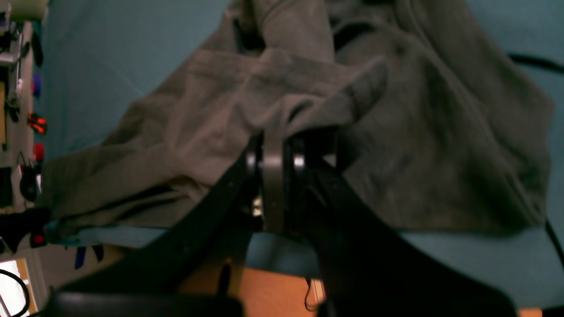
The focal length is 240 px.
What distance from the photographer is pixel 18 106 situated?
749 millimetres

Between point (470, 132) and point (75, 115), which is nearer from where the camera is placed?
point (470, 132)

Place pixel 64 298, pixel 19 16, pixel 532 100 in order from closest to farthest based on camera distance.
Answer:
pixel 64 298
pixel 532 100
pixel 19 16

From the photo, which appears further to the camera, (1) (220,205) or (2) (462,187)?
(2) (462,187)

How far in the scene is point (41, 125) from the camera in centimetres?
59.1

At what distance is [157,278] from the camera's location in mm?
49

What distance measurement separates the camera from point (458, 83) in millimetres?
108

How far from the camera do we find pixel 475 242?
0.121 meters

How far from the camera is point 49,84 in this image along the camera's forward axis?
1.787 feet

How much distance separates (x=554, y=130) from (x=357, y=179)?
0.286ft

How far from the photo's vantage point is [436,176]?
12.0 centimetres

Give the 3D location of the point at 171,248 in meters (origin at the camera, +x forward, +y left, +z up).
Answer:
(0.057, 0.026, -0.021)

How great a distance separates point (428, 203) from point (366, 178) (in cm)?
3.3

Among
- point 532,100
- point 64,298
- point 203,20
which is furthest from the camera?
point 203,20

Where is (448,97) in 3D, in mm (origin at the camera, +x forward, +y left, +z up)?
(108, -75, 28)

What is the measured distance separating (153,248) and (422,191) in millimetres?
124

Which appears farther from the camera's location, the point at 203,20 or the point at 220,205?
the point at 203,20

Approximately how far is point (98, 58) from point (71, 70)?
5.58 inches

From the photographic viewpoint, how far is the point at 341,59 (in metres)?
0.143

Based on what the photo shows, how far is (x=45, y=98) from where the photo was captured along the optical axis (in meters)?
0.569

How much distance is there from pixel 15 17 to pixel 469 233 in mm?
983

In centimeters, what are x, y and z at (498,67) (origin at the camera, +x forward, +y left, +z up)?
(10.4, -9.5, 4.0)

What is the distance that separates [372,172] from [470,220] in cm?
5.2
